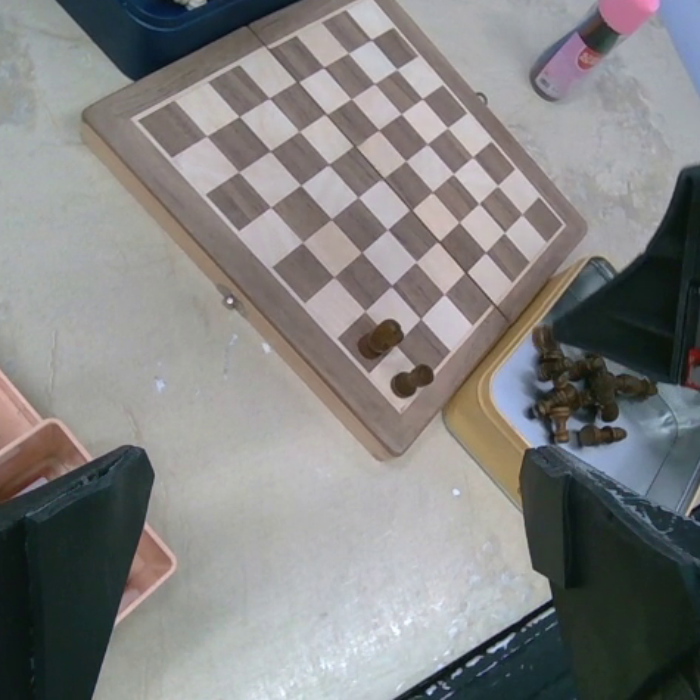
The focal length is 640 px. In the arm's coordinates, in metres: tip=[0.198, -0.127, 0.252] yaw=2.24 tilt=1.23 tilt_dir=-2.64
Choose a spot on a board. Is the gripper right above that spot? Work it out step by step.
Board: pixel (355, 198)
Where the gripper would land: (173, 536)
Error right in the picture ≈ 0.095 m
Error up in the picture ≈ 0.232 m
Picture right, in the arm's axes = (cos(yaw), sin(yaw)) = (cos(2.24), sin(2.24)) = (-0.620, 0.784)
Picture up, in the arm's axes = (-sin(yaw), cos(yaw)) = (-0.784, -0.620)
Move = error right × picture right + error up × picture up = 0.095 × (-0.620, 0.784) + 0.232 × (-0.784, -0.620) = (-0.241, -0.069) m
Target = tip + move = (0.198, -0.127) + (-0.241, -0.069) = (-0.043, -0.196) m
Distance to move = √((-0.241)² + (-0.069)²) = 0.251 m
Lined up (within 0.02 m)? 0.251 ≥ 0.02, so no
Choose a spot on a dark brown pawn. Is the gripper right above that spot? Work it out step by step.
Dark brown pawn: pixel (382, 338)
Where the gripper would land: (173, 536)
Error right in the picture ≈ 0.107 m
Error up in the picture ≈ 0.121 m
Picture right, in the arm's axes = (cos(yaw), sin(yaw)) = (cos(2.24), sin(2.24)) = (-0.620, 0.784)
Picture up, in the arm's axes = (-sin(yaw), cos(yaw)) = (-0.784, -0.620)
Move = error right × picture right + error up × picture up = 0.107 × (-0.620, 0.784) + 0.121 × (-0.784, -0.620) = (-0.161, 0.009) m
Target = tip + move = (0.198, -0.127) + (-0.161, 0.009) = (0.037, -0.118) m
Distance to move = √((-0.161)² + 0.009²) = 0.161 m
Lined up (within 0.02 m)? 0.161 ≥ 0.02, so no
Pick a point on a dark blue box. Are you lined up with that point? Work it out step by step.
Dark blue box: pixel (134, 22)
Where the gripper would land: (173, 536)
Error right in the picture ≈ -0.065 m
Error up in the picture ≈ 0.294 m
Picture right, in the arm's axes = (cos(yaw), sin(yaw)) = (cos(2.24), sin(2.24)) = (-0.620, 0.784)
Picture up, in the arm's axes = (-sin(yaw), cos(yaw)) = (-0.784, -0.620)
Move = error right × picture right + error up × picture up = -0.065 × (-0.620, 0.784) + 0.294 × (-0.784, -0.620) = (-0.190, -0.233) m
Target = tip + move = (0.198, -0.127) + (-0.190, -0.233) = (0.008, -0.360) m
Distance to move = √((-0.190)² + (-0.233)²) = 0.301 m
Lined up (within 0.02 m)? 0.301 ≥ 0.02, so no
